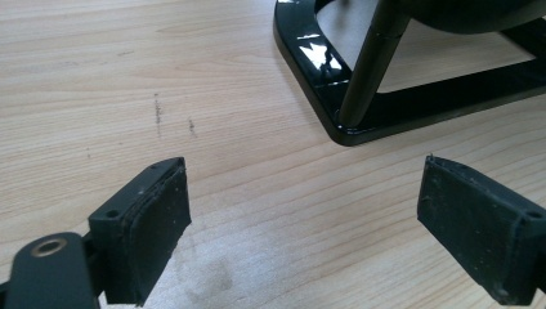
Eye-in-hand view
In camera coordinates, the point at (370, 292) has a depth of 0.14 metres.
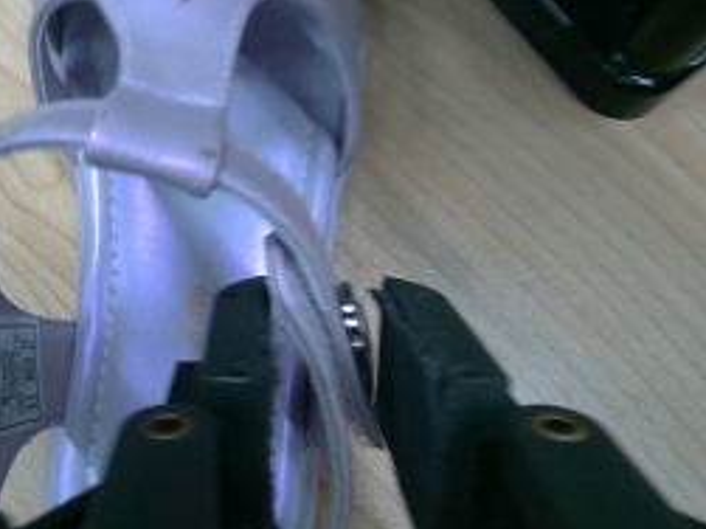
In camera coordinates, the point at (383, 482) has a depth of 0.13 metres.
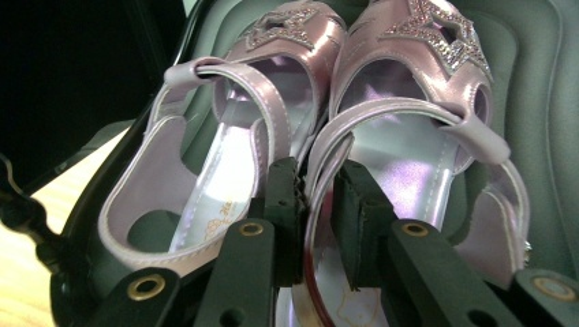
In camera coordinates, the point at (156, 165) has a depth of 0.12 metres.
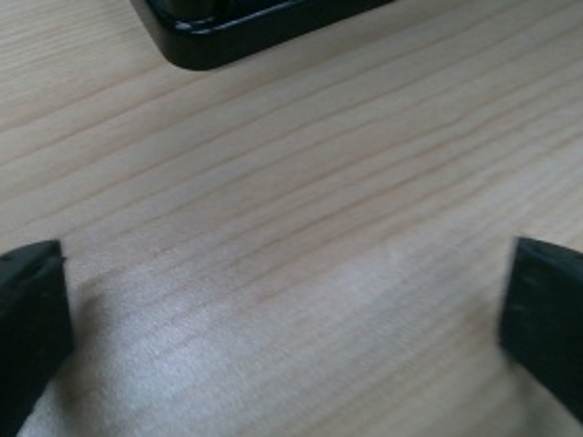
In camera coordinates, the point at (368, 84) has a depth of 0.13 metres.
